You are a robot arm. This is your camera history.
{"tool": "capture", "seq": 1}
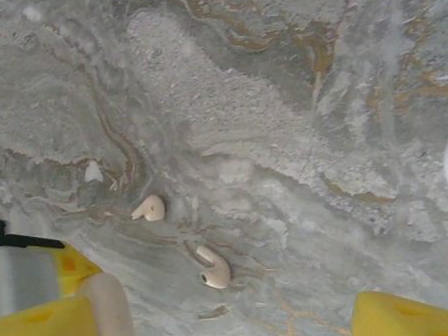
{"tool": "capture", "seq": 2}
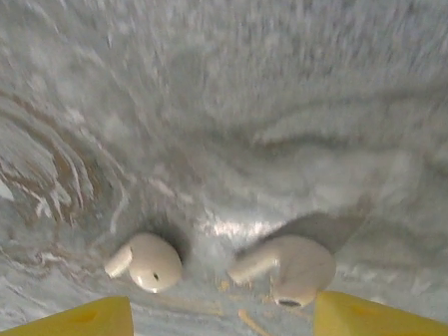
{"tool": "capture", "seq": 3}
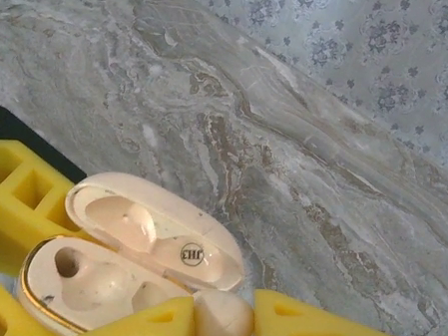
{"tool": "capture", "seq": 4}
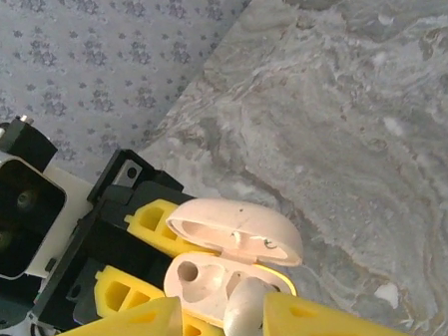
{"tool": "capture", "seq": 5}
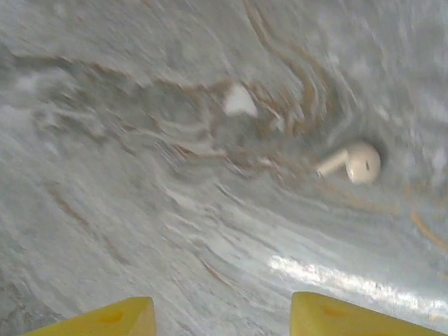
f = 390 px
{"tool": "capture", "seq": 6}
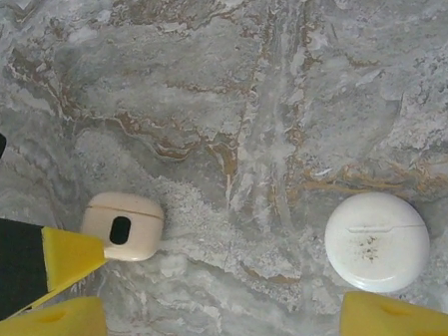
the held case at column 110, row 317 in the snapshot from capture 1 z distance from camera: 220 millimeters.
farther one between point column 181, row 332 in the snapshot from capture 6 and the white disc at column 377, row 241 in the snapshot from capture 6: Point column 181, row 332 in the snapshot from capture 6.
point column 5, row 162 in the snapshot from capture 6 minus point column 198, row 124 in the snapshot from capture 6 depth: 125 millimeters.
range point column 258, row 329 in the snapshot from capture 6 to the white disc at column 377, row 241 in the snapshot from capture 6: 97 millimeters.
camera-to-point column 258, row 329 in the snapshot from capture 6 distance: 238 millimeters.
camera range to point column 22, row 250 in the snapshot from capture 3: 115 millimeters.
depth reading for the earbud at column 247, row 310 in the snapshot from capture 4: 127 millimeters.
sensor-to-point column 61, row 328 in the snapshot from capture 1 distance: 77 millimeters.
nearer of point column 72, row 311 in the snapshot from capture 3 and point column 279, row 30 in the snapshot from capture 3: Point column 72, row 311 in the snapshot from capture 3.
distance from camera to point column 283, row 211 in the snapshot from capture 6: 236 millimeters.
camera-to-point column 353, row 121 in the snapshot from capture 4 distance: 456 millimeters.
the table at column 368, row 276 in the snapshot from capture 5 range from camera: 195 millimeters.
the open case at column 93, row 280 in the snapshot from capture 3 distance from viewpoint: 101 millimeters.
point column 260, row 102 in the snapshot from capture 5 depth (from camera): 213 millimeters.
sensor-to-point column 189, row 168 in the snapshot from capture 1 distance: 263 millimeters.
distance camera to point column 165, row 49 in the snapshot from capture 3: 530 millimeters.
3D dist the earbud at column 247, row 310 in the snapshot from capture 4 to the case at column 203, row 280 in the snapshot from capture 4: 26 millimeters.
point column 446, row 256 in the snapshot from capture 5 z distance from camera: 172 millimeters.
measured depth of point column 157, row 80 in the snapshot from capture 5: 254 millimeters.
